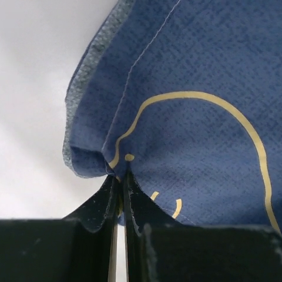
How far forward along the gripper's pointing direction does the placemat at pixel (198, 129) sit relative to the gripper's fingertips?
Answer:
For the fingertips to be even with the placemat at pixel (198, 129), the arm must advance 1.4cm.
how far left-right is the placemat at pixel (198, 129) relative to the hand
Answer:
In the left-right direction, the placemat at pixel (198, 129) is displaced from the claw by 4.6cm right.
